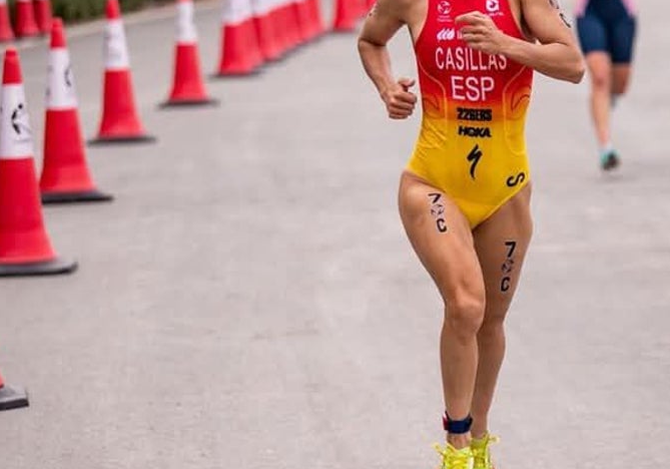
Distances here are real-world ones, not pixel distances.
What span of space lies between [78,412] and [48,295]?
276 centimetres

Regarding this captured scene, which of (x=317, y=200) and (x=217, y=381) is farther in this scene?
(x=317, y=200)

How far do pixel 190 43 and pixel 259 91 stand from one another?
1.98 meters

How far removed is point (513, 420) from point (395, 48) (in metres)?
18.5

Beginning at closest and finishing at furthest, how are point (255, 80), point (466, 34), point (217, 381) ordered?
point (466, 34), point (217, 381), point (255, 80)

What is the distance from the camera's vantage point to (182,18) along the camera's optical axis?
20720 mm

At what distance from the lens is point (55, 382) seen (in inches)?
396

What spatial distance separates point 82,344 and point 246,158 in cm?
670

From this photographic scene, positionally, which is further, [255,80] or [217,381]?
[255,80]

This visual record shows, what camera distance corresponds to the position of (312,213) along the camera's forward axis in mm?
14815

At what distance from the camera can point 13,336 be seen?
11.1 meters

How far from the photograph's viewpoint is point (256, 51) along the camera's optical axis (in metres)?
25.1

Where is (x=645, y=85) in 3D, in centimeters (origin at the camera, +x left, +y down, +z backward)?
(-283, -136, -2343)

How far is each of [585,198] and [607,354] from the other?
5000 millimetres

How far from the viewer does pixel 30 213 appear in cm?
1247

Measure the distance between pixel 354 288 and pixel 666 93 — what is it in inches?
429

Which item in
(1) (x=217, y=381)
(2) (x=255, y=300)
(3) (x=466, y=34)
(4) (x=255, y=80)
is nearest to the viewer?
(3) (x=466, y=34)

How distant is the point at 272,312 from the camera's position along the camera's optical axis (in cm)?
1160

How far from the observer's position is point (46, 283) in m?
12.5

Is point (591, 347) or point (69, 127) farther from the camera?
point (69, 127)

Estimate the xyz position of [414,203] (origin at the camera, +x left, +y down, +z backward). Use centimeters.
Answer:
(-24, -9, -796)

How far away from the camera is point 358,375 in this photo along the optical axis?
1007cm

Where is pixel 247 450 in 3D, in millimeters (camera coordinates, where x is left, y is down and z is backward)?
(294, 729, -8740)
